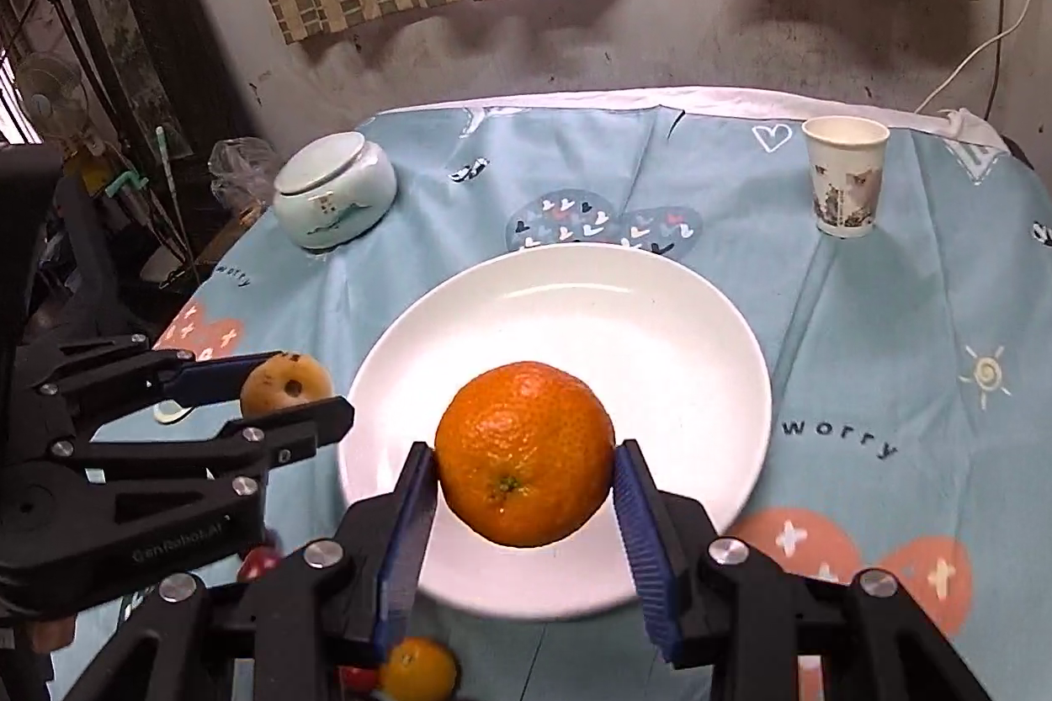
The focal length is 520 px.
Q1. Measure the width of the orange @ (523, 448) from the image. In m, please.
A1. 0.041

Q2. Which object has the greater depth, the red tomato @ (359, 680) or the white plate?
A2. white plate

Q3. What's the z-distance of the orange @ (523, 448) from the camera, in m?
A3. 0.109

